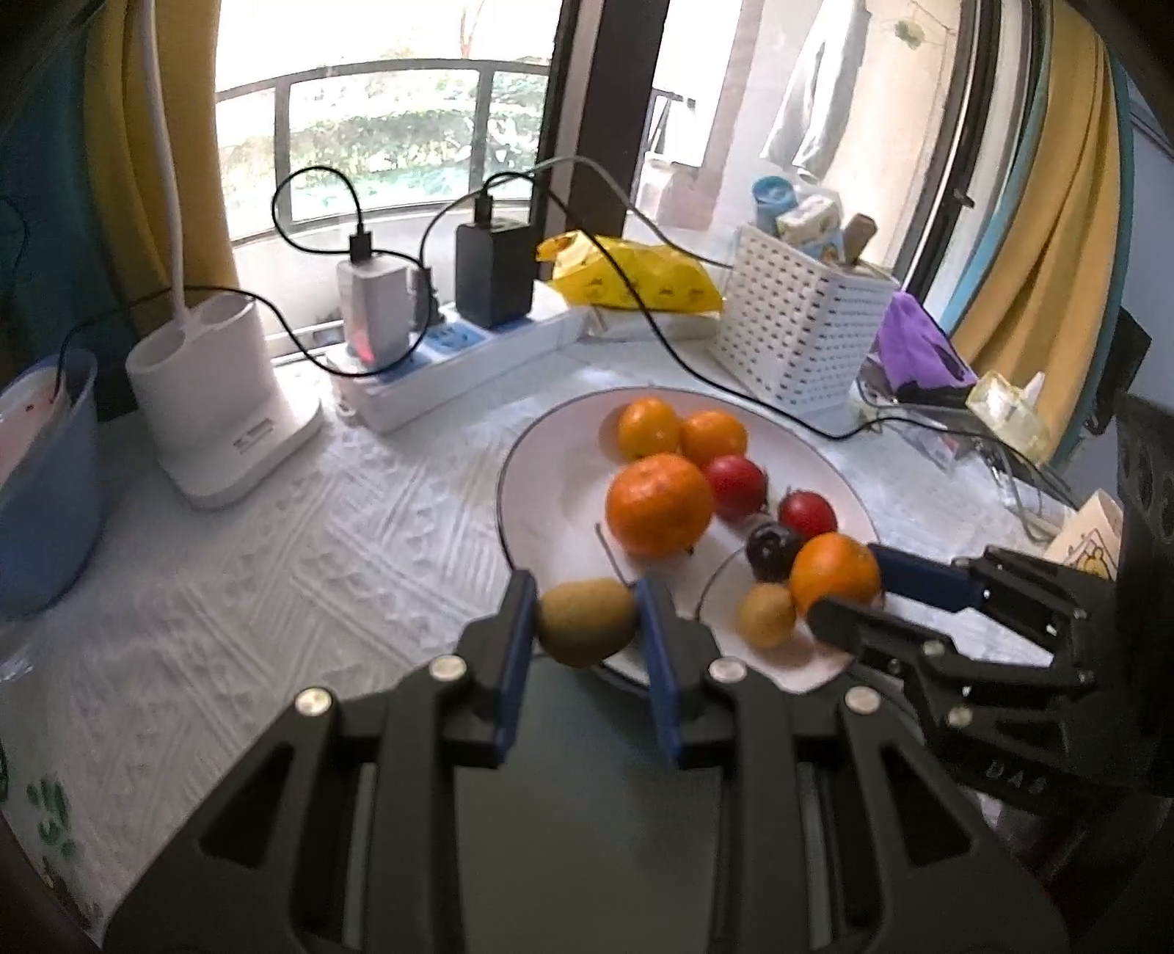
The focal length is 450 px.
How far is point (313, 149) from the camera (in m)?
1.04
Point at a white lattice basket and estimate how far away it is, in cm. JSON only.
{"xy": [800, 323], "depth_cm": 25.2}
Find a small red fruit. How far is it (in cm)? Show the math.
Location: (739, 481)
Endpoints: (729, 455), (747, 516)
Size in the image = √((747 - 729)² + (516 - 455)²) = 64 px
Actual size ≈ 3.0 cm
Depth = focal length · actual size / size in the image = 450 · 3.0 / 64 = 21.1 cm
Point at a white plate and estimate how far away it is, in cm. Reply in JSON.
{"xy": [560, 468], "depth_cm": 20.9}
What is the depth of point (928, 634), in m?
0.10
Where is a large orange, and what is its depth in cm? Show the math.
Location: (658, 501)
Endpoints: (608, 523), (709, 489)
Size in the image = √((709 - 608)² + (523 - 489)²) = 107 px
Actual size ≈ 4.2 cm
Depth = focal length · actual size / size in the image = 450 · 4.2 / 107 = 17.7 cm
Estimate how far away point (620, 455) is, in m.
0.23
